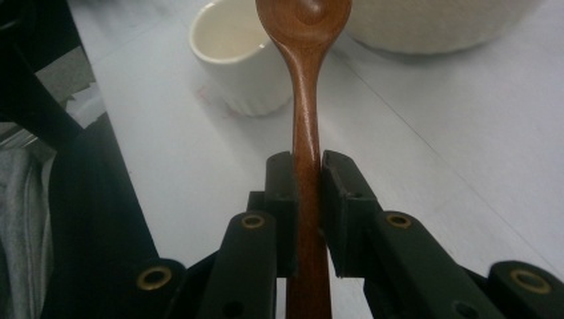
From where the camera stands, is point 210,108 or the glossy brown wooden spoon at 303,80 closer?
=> The glossy brown wooden spoon at 303,80, by the look of it.
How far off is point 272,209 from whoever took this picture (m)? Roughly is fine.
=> The depth is 0.08 m.
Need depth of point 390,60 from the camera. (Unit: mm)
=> 227 mm, roughly.
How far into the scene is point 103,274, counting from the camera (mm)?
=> 278 mm from the camera.
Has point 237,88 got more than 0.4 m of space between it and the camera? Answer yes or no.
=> no
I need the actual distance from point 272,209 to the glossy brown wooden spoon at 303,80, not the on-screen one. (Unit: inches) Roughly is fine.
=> Looks like 2 in.
